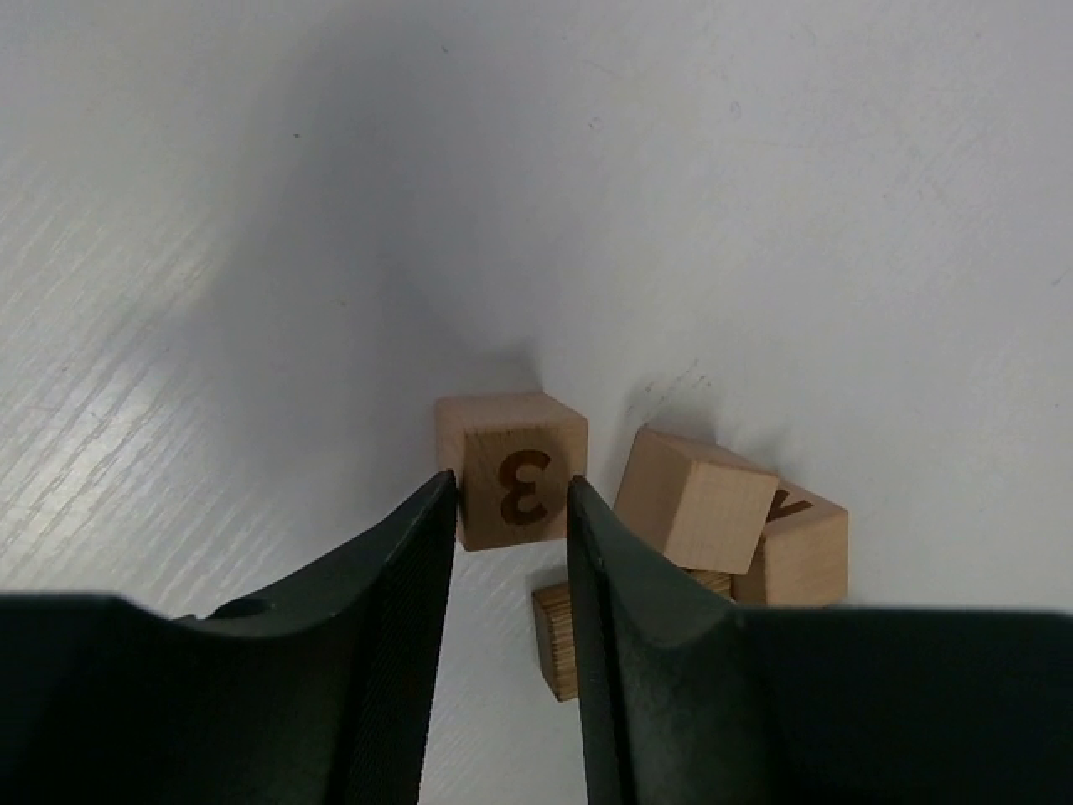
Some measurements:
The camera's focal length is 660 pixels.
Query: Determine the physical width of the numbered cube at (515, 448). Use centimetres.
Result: 2.9 cm
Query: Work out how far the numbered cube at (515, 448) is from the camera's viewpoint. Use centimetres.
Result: 14.2 cm
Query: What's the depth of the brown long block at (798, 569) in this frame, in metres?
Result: 0.184 m
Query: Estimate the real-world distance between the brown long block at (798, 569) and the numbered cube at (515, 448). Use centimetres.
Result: 9.7 cm
